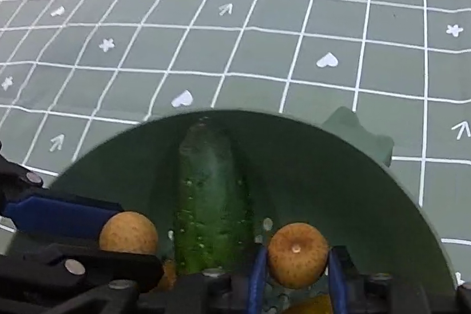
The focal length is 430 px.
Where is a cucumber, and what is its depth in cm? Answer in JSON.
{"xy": [214, 222], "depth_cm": 17.2}
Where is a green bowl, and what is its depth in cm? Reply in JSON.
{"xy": [303, 172], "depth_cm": 19.0}
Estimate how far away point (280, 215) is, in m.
0.205
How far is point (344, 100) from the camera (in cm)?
28.6
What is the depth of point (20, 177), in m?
0.142
